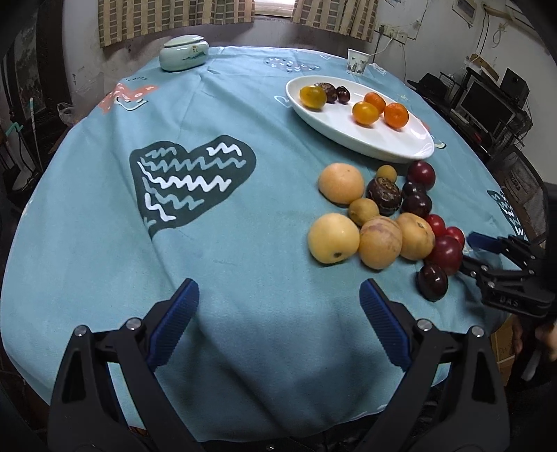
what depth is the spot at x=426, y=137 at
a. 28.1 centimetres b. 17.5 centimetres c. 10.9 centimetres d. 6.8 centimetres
a
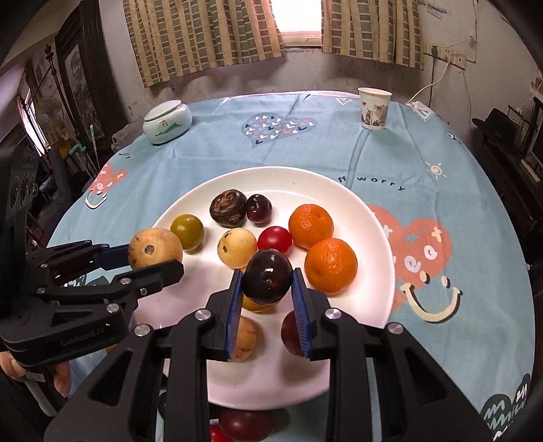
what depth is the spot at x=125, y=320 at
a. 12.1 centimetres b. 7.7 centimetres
b
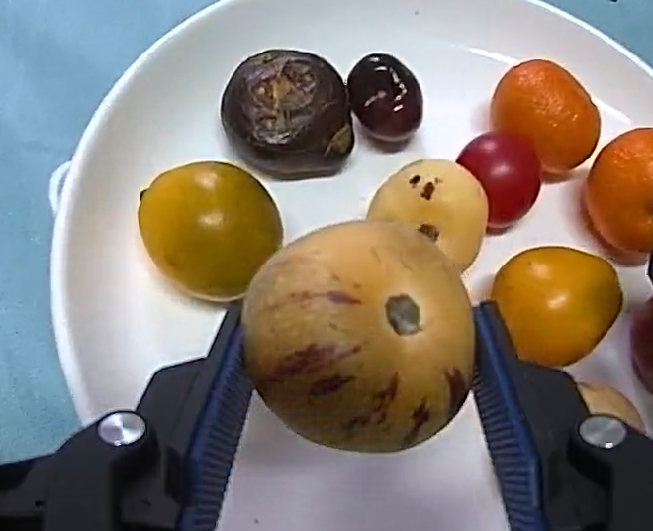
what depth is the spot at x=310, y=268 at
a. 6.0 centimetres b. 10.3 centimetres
b
